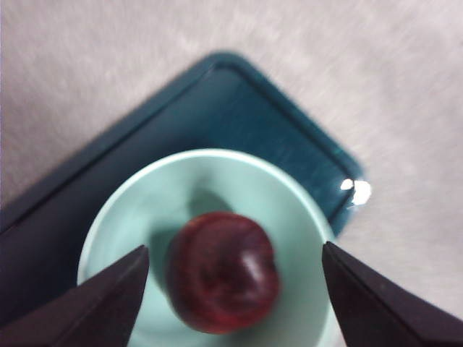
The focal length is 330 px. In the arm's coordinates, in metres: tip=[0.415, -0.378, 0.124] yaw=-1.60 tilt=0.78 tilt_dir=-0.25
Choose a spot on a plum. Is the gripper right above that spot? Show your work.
Plum: at (223, 272)
Going straight down, the gripper lands at: (223, 266)
Gap right in the picture: about 0.000 m
Gap up in the picture: about -0.003 m
Picture right, in the arm's axes = (cos(yaw), sin(yaw)) = (cos(-1.60), sin(-1.60)) = (-0.029, -1.000)
Picture up, in the arm's axes = (-sin(yaw), cos(yaw)) = (1.000, -0.029)
Move = gap right * picture right + gap up * picture up = 0.000 * (-0.029, -1.000) + (-0.003) * (1.000, -0.029) = (-0.003, 0.000) m
New position = tip + move = (0.415, -0.378) + (-0.003, 0.000) = (0.412, -0.378) m
Distance to move = sqrt((-0.003)^2 + 0.000^2) = 0.003 m
Lined up (within 0.02 m)? 0.003 < 0.02, so yes
